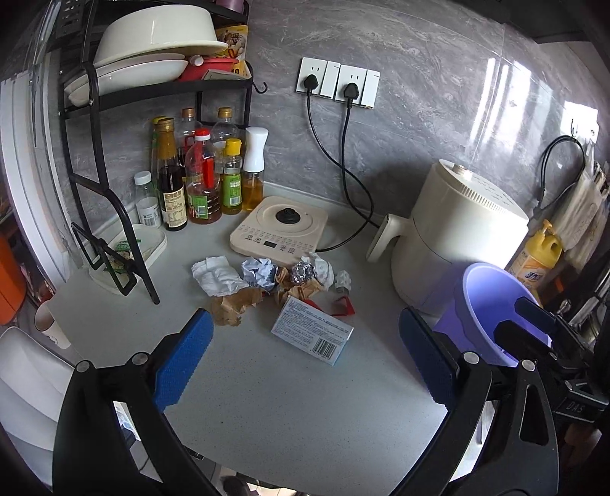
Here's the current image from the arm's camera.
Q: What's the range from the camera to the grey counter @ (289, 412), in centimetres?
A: Around 25.0 cm.
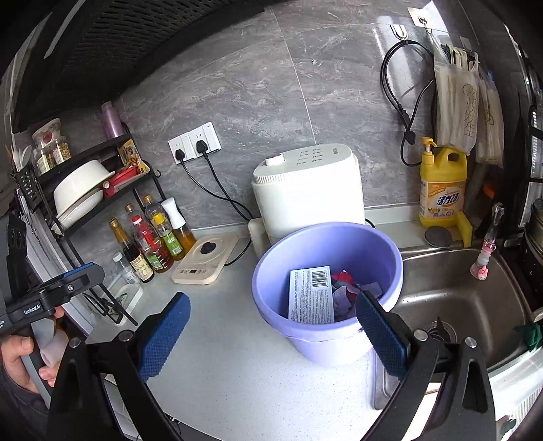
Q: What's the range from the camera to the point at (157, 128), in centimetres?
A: Around 55.3 cm.
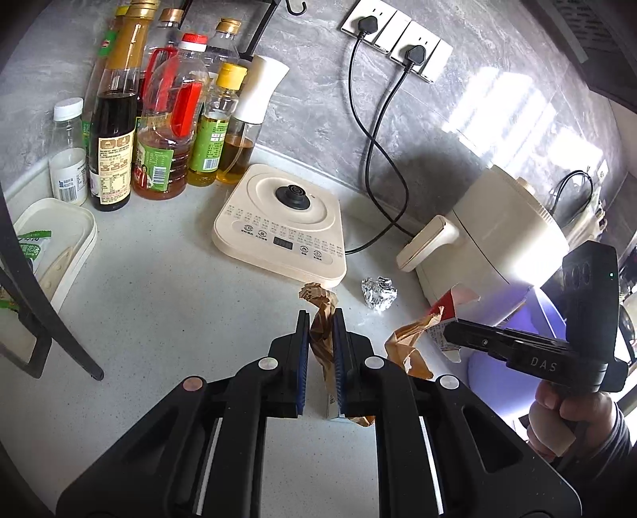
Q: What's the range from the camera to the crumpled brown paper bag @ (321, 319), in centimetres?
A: Around 11.8 cm.
